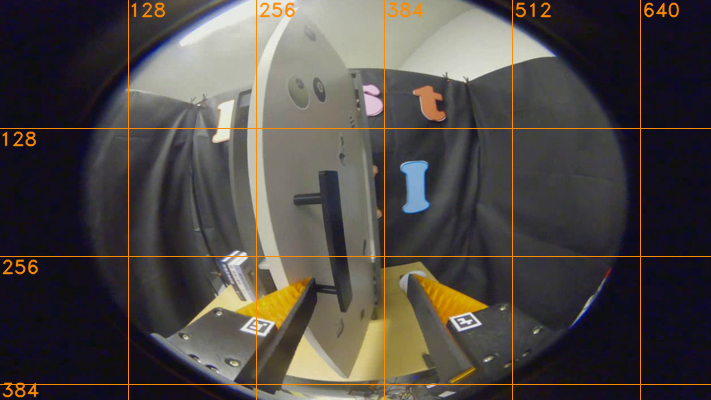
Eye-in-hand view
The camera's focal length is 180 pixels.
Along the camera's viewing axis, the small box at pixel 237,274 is 24.3 in out.
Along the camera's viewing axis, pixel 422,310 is 4.0 in out.
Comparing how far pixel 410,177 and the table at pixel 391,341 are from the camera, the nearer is the table at pixel 391,341.
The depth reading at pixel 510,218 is 27.8 in.
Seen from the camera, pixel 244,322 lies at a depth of 2.5 in.
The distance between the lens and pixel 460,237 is 39.2 in.
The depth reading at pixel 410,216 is 37.3 in.
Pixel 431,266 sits 39.8 in from the camera.
